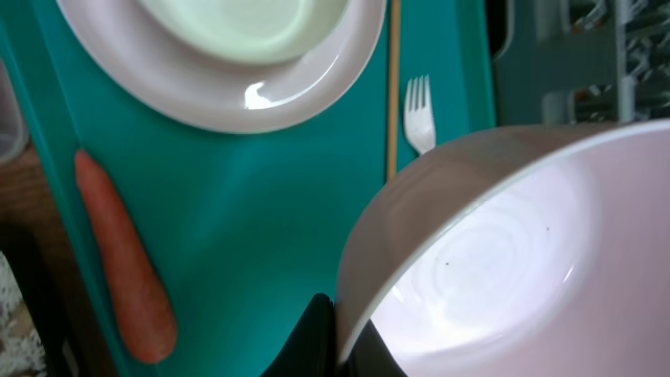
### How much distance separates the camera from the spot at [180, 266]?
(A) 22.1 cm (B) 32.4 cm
A

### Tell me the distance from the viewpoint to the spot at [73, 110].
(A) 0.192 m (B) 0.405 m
A

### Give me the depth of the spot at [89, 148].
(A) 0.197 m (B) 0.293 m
A

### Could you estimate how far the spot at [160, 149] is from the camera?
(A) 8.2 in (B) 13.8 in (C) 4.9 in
A

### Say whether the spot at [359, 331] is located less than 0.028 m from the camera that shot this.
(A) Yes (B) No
B

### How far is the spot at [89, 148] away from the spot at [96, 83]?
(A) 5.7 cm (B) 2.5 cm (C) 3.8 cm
C

